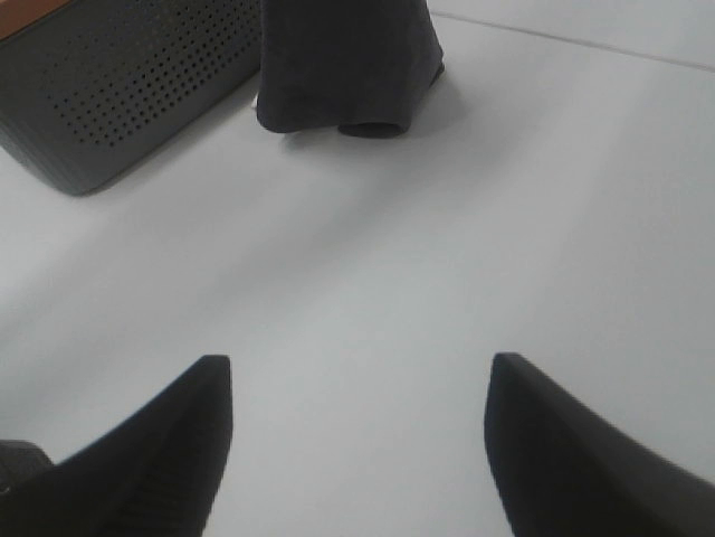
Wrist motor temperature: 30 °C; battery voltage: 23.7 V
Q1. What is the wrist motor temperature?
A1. 30 °C

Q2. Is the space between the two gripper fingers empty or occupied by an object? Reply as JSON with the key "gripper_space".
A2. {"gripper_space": "empty"}

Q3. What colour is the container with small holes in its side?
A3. The container with small holes is dark grey.

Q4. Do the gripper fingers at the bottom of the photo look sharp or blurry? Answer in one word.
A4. Blurry

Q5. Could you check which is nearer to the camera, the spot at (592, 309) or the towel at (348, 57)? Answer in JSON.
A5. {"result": "spot at (592, 309)"}

